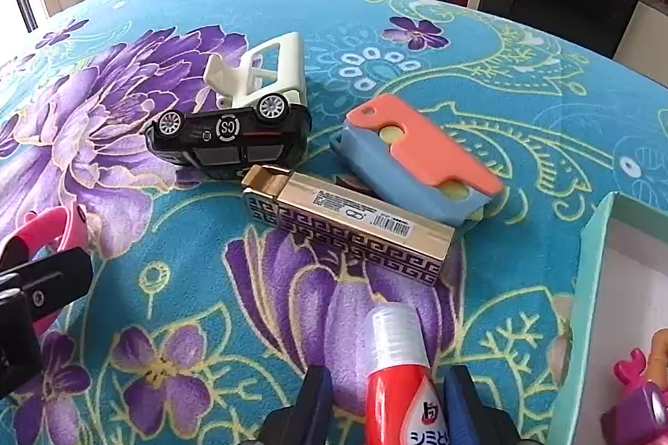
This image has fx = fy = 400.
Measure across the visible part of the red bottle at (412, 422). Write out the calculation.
True span: about 2.2 cm
Edge pixels: (365, 430), (444, 418)
Span in the image = sqrt((444 - 365)^2 + (430 - 418)^2) = 80 px
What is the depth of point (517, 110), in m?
0.199
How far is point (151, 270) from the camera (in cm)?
13.8
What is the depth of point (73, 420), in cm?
10.3
